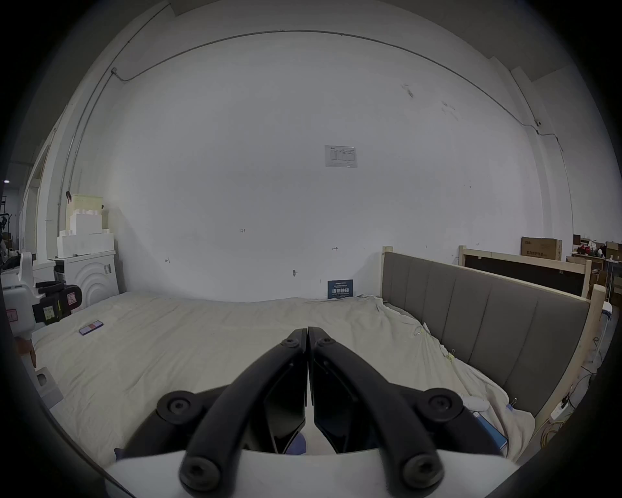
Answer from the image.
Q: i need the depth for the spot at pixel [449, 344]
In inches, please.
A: 18.5 inches
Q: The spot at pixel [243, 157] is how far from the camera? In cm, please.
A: 111.1 centimetres
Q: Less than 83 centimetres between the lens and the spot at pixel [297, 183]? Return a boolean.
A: false
